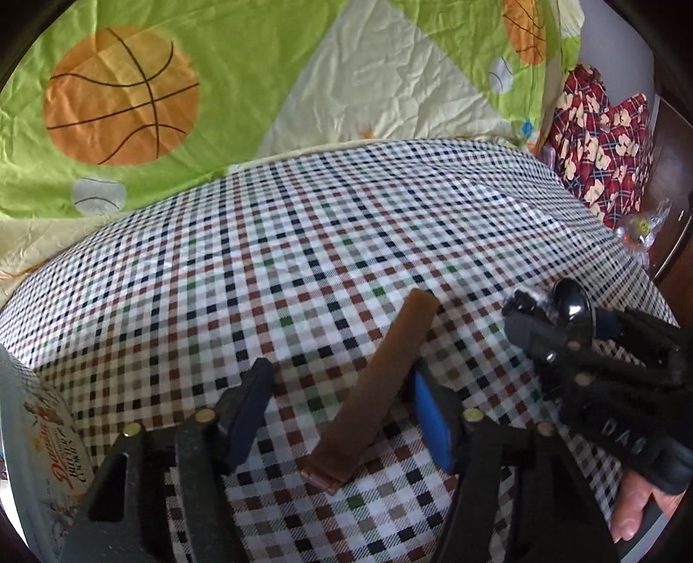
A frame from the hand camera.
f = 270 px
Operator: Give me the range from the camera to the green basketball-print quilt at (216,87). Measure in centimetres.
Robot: The depth is 16.2 cm.
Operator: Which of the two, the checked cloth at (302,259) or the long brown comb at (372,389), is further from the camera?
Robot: The checked cloth, I'd say.
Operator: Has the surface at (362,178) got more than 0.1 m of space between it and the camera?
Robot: yes
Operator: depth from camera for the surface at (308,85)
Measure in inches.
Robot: Estimated at 8.0 in.
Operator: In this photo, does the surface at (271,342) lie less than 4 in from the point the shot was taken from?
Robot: no
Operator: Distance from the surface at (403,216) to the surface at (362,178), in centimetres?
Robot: About 6.8 cm apart.
